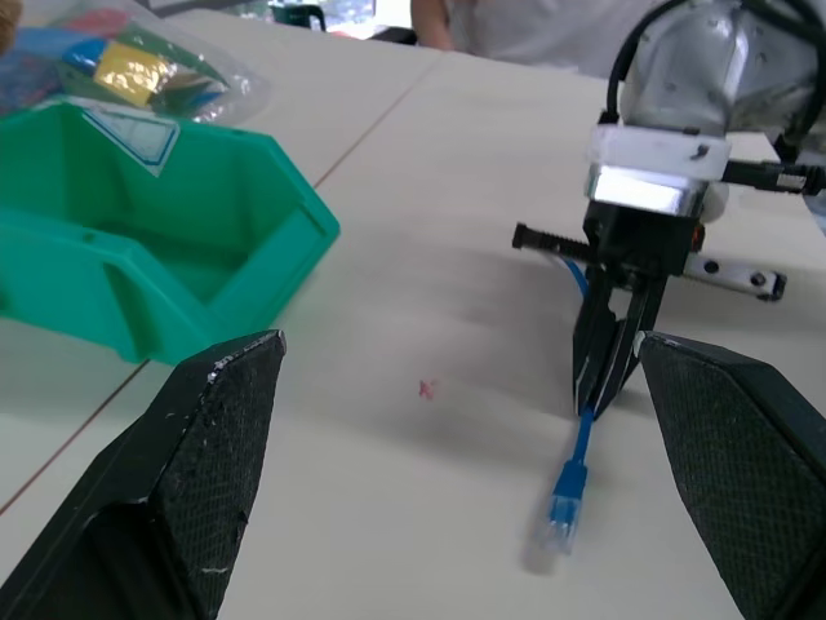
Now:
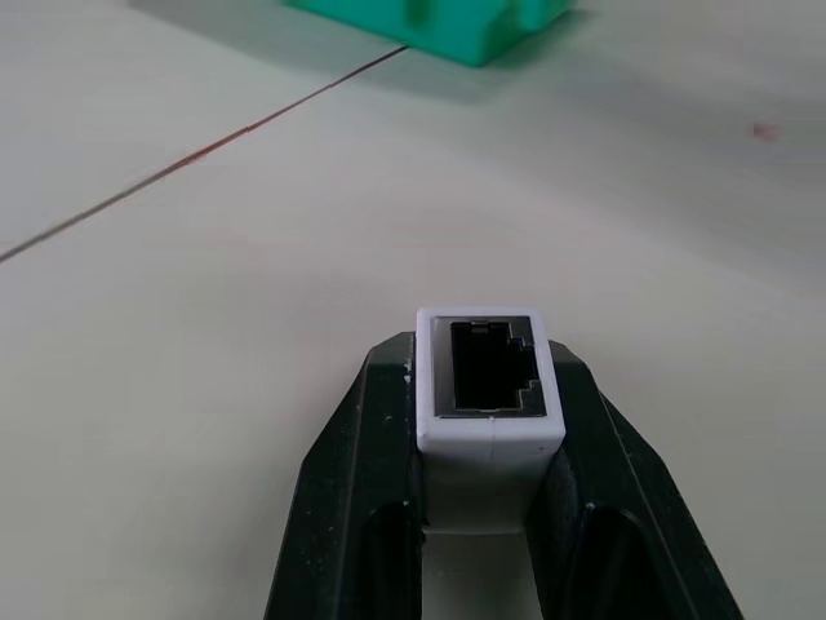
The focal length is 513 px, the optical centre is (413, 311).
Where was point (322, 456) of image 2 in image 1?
on the gripper
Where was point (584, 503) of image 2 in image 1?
on the gripper
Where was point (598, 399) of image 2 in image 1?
on the gripper
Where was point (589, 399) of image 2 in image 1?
on the gripper
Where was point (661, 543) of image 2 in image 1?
on the gripper
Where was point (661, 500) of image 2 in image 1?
on the gripper
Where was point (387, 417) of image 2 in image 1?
on the gripper
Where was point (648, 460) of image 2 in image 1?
on the gripper
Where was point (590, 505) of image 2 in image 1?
on the gripper
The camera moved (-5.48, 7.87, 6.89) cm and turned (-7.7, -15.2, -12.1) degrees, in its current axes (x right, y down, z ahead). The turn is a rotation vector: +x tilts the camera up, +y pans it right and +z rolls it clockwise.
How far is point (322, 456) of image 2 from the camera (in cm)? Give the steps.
In image 1: it moves with the camera, so can't triangulate
Estimated depth ~ 6.3 cm
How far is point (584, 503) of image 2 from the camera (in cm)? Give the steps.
In image 1: it moves with the camera, so can't triangulate
Estimated depth ~ 5.8 cm
